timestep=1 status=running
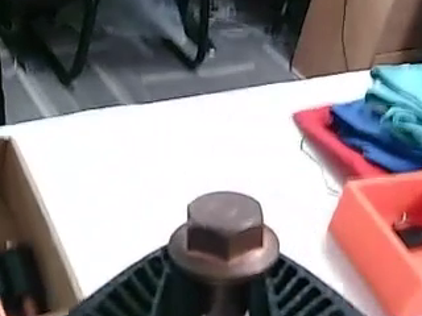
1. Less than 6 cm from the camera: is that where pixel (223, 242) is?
No
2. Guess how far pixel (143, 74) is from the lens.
177 cm
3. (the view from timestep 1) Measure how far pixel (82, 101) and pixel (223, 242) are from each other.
154 cm
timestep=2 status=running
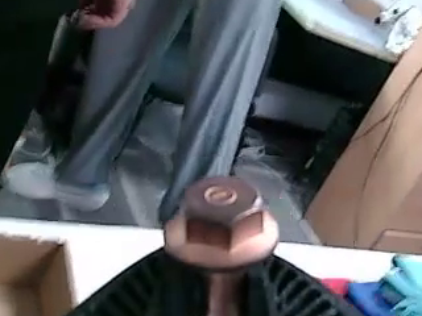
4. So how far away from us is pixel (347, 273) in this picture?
67 cm
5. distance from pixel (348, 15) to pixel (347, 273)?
167 cm
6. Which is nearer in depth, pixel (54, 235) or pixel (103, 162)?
Pixel (54, 235)
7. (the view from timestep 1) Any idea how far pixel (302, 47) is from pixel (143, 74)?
57 cm
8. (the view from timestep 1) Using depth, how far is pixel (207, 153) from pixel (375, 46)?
135 cm
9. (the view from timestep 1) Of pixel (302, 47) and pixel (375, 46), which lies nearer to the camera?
Pixel (375, 46)
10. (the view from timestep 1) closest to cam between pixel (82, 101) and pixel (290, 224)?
Pixel (290, 224)
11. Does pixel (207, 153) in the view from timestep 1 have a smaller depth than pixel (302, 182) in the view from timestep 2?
Yes
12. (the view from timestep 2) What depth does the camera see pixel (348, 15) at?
216 cm
